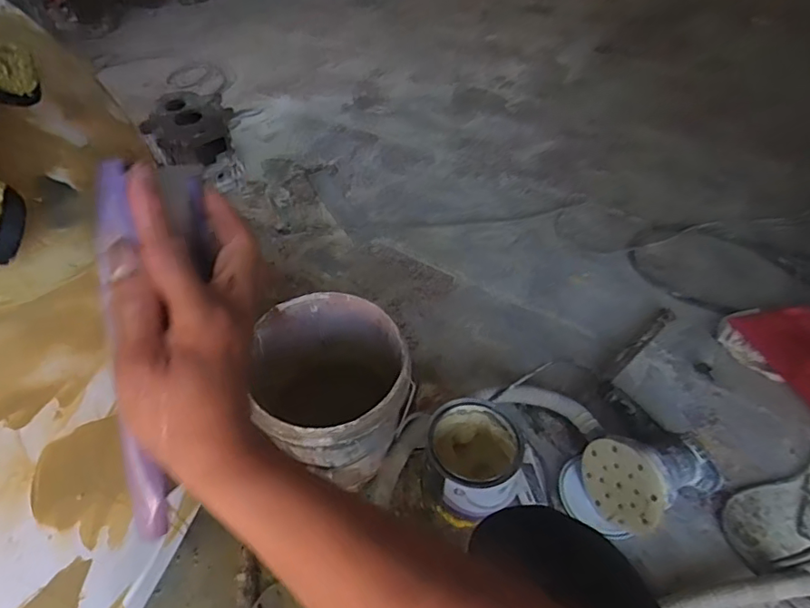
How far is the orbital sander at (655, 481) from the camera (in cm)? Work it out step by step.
Endpoints: (582, 480), (722, 480)
True size ≈ 22.7 cm
Size in pixels = 722 − 582 = 140 px
Focal length ≈ 540 px
Depth = focal length × true size / size in pixels = 540 × 22.7 / 140 = 87.6 cm
